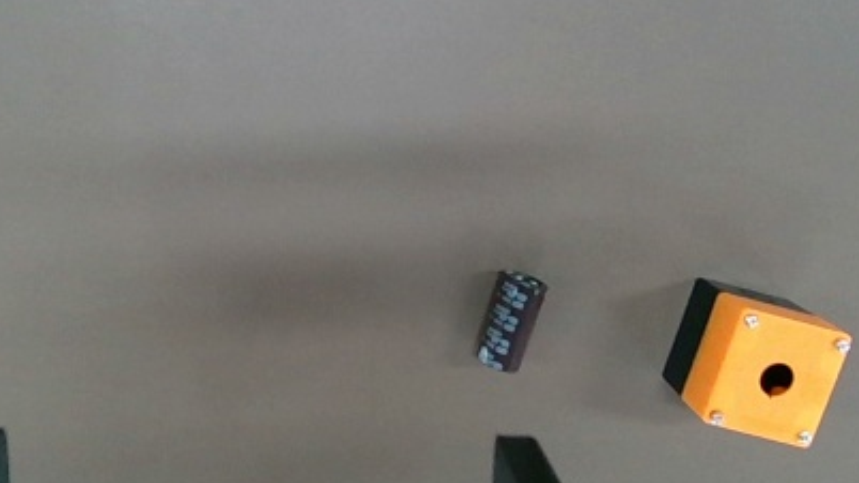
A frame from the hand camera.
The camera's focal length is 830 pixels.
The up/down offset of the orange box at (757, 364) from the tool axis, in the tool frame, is 0.107 metres down.
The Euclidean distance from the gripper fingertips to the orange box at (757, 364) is 0.446 metres.
